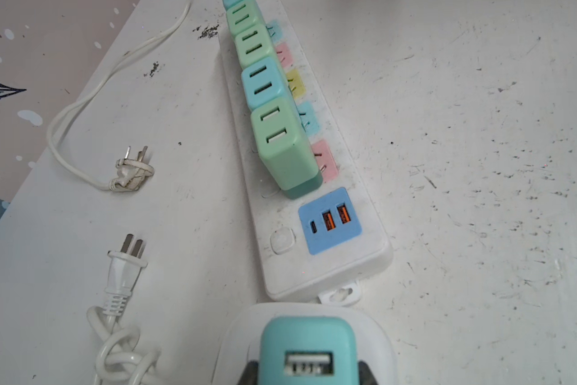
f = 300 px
How much is the width of the blue socket block located at 327,215? (in inches) Answer in JSON.
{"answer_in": 1.3}

How far from the plug located at 126,264 is the blue socket block located at 327,215? (in inches) Answer in JSON.
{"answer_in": 6.7}

which one closer to camera, the plug located at 126,264 or the blue socket block located at 327,215? Answer in JSON.
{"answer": "blue socket block"}

